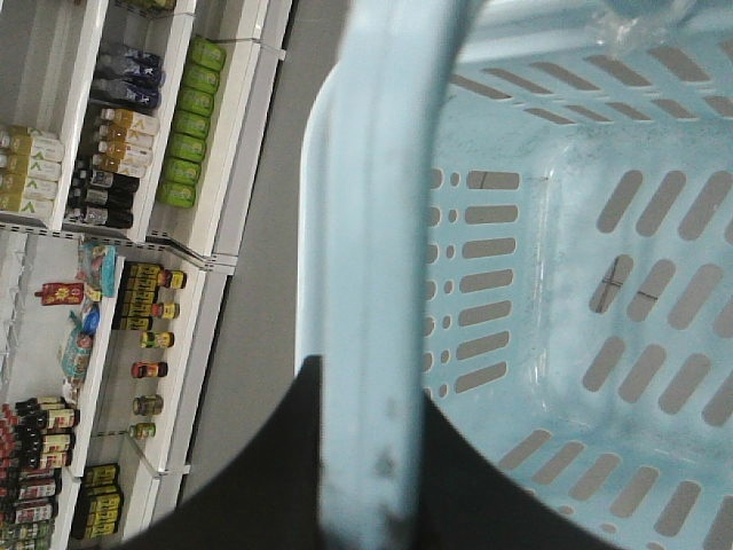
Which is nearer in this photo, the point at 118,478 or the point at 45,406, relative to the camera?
the point at 45,406

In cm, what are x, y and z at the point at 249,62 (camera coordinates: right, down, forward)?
(-41.4, -73.4, 221.4)

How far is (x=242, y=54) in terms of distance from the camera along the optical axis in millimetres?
2250

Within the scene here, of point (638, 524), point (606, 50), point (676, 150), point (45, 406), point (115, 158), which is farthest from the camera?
point (45, 406)

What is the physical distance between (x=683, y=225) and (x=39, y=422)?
2.401 m

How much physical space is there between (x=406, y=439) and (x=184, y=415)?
2.487 meters

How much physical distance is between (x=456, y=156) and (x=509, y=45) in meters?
0.126

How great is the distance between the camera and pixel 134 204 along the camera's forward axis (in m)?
2.213

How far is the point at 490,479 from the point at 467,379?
222mm

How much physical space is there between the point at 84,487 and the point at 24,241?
3.682ft

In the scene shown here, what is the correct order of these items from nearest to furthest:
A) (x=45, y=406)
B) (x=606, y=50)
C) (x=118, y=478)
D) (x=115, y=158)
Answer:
1. (x=606, y=50)
2. (x=115, y=158)
3. (x=45, y=406)
4. (x=118, y=478)

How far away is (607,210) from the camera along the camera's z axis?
29.4cm

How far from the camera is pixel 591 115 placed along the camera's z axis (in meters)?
0.259

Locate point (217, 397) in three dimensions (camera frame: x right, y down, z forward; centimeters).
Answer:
(-57.7, 60.9, 237.2)

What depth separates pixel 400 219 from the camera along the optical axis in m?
0.082

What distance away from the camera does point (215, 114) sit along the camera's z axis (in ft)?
7.716

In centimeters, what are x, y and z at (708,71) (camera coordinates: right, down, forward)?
(10.9, -5.6, 17.7)

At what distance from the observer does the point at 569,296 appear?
310mm

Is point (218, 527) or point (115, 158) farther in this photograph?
point (115, 158)

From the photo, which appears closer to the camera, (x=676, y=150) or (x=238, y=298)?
(x=676, y=150)

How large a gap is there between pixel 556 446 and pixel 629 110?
16.9 cm

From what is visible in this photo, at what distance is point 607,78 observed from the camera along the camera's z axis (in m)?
0.195

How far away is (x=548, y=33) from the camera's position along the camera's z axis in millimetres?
168
